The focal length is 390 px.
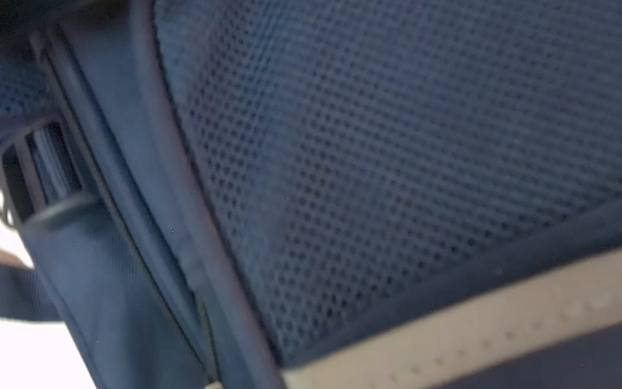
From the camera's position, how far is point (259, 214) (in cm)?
6.7

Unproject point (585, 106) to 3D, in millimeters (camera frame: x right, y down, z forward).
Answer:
(41, -13, 74)

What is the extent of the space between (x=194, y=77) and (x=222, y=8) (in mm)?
14

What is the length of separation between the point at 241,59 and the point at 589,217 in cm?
5.9

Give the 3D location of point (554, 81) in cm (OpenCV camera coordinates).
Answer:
(3.7, -1.7, 7.5)

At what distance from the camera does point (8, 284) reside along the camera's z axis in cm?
15.0

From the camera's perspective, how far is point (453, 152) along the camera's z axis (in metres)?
0.07

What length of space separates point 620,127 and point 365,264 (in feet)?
0.14

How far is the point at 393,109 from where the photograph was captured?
2.83 inches

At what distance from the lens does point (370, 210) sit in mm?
68

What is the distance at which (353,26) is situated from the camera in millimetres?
75

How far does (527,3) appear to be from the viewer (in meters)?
0.08

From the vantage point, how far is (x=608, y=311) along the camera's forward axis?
0.227ft

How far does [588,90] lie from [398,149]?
0.03 m

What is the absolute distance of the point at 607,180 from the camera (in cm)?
7.1

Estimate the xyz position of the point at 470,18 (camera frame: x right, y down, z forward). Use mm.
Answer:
(26, -28, 76)

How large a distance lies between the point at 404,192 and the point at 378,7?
32mm

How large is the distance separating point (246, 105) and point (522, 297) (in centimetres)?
5.2
